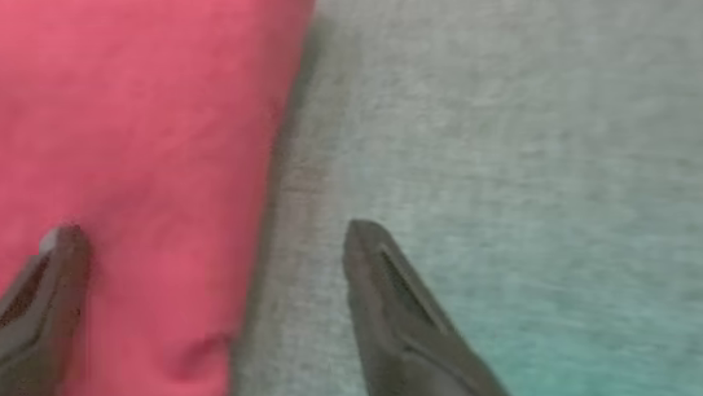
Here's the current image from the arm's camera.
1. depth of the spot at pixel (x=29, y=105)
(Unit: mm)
roughly 98 mm
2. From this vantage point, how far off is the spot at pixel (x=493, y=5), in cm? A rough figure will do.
roughly 13 cm
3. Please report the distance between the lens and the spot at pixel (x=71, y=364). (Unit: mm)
roughly 88 mm
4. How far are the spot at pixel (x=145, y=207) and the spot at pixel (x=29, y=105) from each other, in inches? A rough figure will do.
roughly 1 in
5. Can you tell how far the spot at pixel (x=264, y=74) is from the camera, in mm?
roughly 109 mm
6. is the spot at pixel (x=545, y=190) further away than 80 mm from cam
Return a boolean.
true
